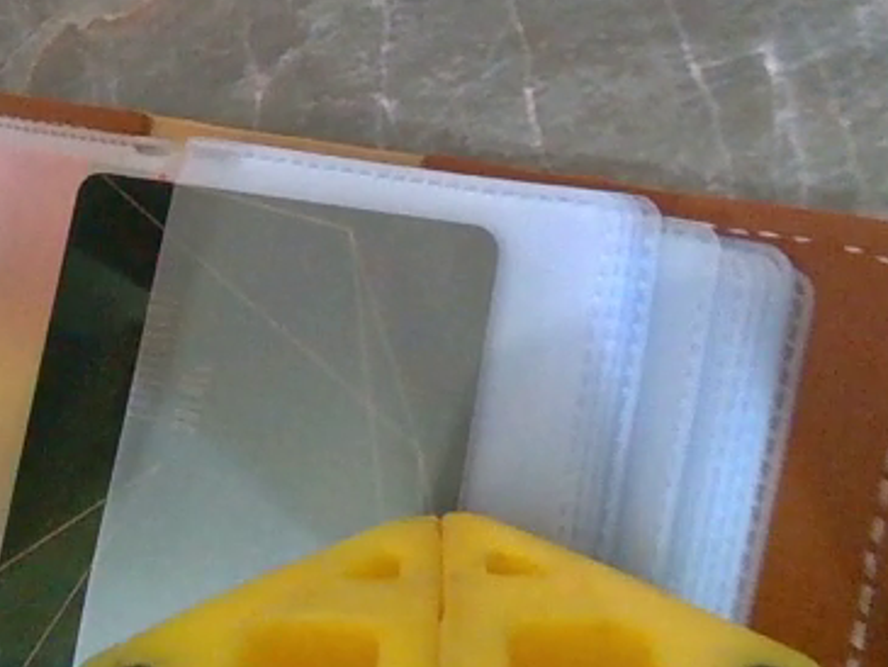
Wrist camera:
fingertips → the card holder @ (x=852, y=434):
4.0 cm
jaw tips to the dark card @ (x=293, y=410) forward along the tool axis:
1.4 cm
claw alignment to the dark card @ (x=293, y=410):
left 1.7 cm, then up 0.8 cm
